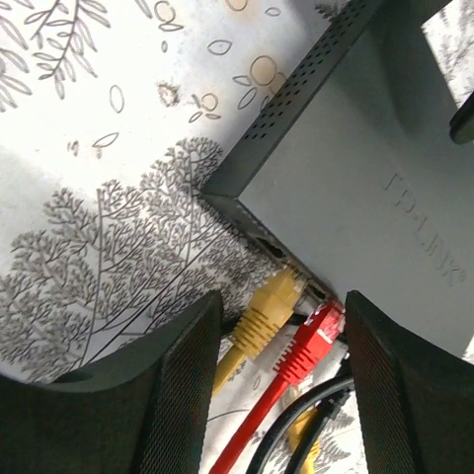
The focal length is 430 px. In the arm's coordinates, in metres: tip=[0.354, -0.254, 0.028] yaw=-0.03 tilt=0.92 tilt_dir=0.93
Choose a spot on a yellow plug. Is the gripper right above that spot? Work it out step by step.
Yellow plug: pixel (269, 310)
Where the gripper would land: (284, 294)
Gap right in the image ≈ -0.007 m
Gap up in the image ≈ -0.004 m
Image right, in the arm's axes = (cos(yaw), sin(yaw)) = (cos(-0.03), sin(-0.03)) = (1.000, -0.030)
Image up, in the arm's axes = (-sin(yaw), cos(yaw)) = (0.030, 1.000)
Move = gap right · image right + gap up · image up = -0.007 · (1.000, -0.030) + (-0.004) · (0.030, 1.000) = (-0.007, -0.004) m
Goal = tip + move = (0.354, -0.254) + (-0.007, -0.004) = (0.347, -0.258) m
Distance to move = √((-0.007)² + (-0.004)²) = 0.008 m
Lined up (within 0.02 m)? 0.008 < 0.02, so yes
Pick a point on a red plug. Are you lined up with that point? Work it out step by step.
Red plug: pixel (313, 341)
Where the gripper would land: (284, 294)
Gap right in the image ≈ 0.015 m
Gap up in the image ≈ -0.022 m
Image right, in the arm's axes = (cos(yaw), sin(yaw)) = (cos(-0.03), sin(-0.03)) = (1.000, -0.030)
Image up, in the arm's axes = (-sin(yaw), cos(yaw)) = (0.030, 1.000)
Move = gap right · image right + gap up · image up = 0.015 · (1.000, -0.030) + (-0.022) · (0.030, 1.000) = (0.014, -0.022) m
Goal = tip + move = (0.354, -0.254) + (0.014, -0.022) = (0.368, -0.276) m
Distance to move = √(0.014² + (-0.022)²) = 0.026 m
Lined up (within 0.02 m)? 0.026 ≥ 0.02, so no
